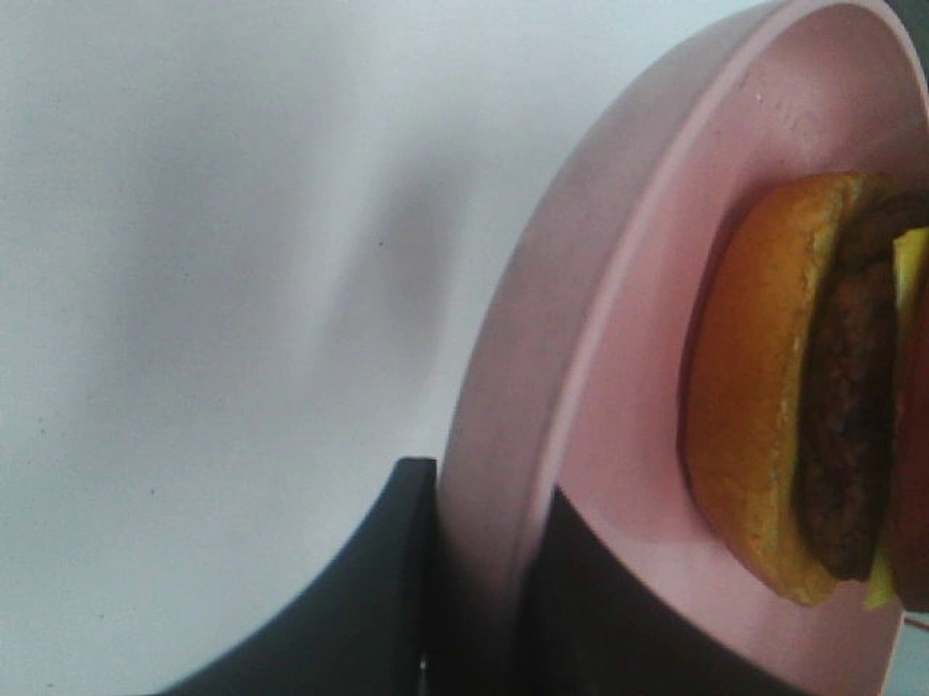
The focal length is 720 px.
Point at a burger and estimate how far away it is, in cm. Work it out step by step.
Position in the image: (804, 435)
Edges: (804, 177), (804, 603)
Size in the image = 603 - 177 = 426 px
True size ≈ 9.2 cm
Depth = focal length · true size / size in the image = 720 · 9.2 / 426 = 15.5 cm
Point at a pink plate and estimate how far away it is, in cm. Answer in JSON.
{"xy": [799, 87], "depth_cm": 15.5}
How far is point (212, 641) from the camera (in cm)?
21.1
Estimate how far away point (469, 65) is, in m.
0.255
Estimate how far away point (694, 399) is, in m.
0.163
